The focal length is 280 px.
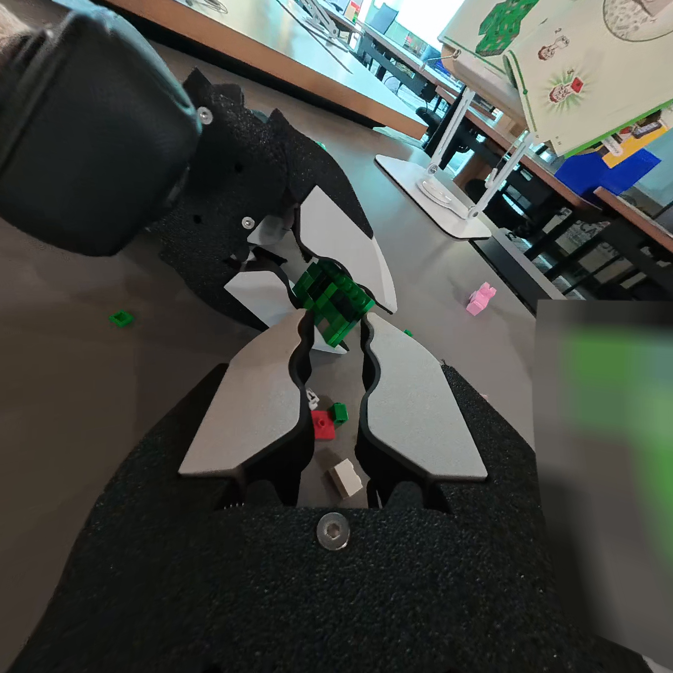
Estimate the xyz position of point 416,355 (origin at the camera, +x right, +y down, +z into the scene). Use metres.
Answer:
(0.028, 0.007, 0.098)

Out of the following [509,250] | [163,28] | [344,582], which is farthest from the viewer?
[509,250]

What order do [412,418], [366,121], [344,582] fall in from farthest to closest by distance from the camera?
[366,121] > [412,418] > [344,582]

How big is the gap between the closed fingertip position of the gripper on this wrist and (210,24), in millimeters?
536

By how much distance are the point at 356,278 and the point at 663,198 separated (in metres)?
4.133

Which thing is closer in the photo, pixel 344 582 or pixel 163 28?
pixel 344 582

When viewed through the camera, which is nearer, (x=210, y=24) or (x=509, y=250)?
(x=210, y=24)

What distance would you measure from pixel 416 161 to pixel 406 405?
70.4cm

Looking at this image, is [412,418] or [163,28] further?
[163,28]

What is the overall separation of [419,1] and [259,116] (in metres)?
6.406

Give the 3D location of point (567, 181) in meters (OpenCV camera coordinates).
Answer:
(1.139, -0.767, 1.393)

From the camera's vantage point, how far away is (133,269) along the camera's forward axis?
0.175 m

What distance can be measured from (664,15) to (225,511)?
536 millimetres

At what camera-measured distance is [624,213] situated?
1.182 metres

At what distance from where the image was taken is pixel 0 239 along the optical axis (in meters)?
0.152

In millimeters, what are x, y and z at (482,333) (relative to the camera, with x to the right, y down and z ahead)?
(161, -4, 310)

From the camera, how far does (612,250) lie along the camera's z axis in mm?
2476

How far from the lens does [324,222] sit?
5.75 inches

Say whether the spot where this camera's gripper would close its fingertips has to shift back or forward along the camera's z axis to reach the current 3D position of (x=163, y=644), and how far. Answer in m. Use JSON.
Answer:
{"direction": "back", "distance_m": 0.105}

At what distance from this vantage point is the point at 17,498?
0.334 ft

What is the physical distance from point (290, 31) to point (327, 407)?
2.819ft

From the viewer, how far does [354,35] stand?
353.8 cm

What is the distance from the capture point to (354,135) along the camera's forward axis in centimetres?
54.3

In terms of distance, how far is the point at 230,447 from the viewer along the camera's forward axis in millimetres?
67

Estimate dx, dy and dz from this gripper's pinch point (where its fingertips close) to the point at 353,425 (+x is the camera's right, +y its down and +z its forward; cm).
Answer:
(1.1, 6.6, 3.4)

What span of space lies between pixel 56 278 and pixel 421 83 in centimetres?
258.0

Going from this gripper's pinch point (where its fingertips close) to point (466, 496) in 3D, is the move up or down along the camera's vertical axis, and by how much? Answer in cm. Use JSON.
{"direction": "down", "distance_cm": 4.3}
